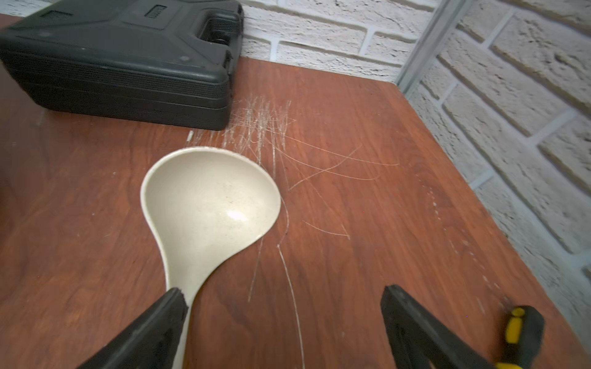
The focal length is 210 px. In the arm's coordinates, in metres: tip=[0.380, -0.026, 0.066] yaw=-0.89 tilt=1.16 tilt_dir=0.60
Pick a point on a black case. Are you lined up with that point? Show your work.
Black case: pixel (122, 64)
Going straight down, the gripper lands at: (272, 318)
Gap right in the image ≈ -0.143 m
Gap up in the image ≈ 0.162 m
Image right, in the arm's axes = (cos(yaw), sin(yaw)) = (cos(-0.89), sin(-0.89)) = (0.629, -0.777)
Image up, in the arm's axes = (-sin(yaw), cos(yaw)) = (0.777, 0.629)
Move = gap right × image right + gap up × image up = -0.143 × (0.629, -0.777) + 0.162 × (0.777, 0.629) = (0.036, 0.213) m
Goal = tip + move = (0.380, -0.026) + (0.036, 0.213) = (0.416, 0.187) m
Length of the move = √(0.036² + 0.213²) = 0.216 m
Lined up (within 0.02 m)? 0.216 ≥ 0.02, so no
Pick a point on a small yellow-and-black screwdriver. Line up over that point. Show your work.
Small yellow-and-black screwdriver: pixel (518, 326)
Going straight down, the gripper lands at: (272, 318)
Gap right in the image ≈ 0.196 m
Gap up in the image ≈ 0.002 m
Image right, in the arm's axes = (cos(yaw), sin(yaw)) = (cos(-0.89), sin(-0.89)) = (0.629, -0.777)
Image up, in the arm's axes = (-sin(yaw), cos(yaw)) = (0.777, 0.629)
Move = gap right × image right + gap up × image up = 0.196 × (0.629, -0.777) + 0.002 × (0.777, 0.629) = (0.125, -0.151) m
Goal = tip + move = (0.380, -0.026) + (0.125, -0.151) = (0.505, -0.177) m
Length of the move = √(0.125² + (-0.151)²) = 0.196 m
Lined up before the move (within 0.02 m)? 0.196 ≥ 0.02, so no
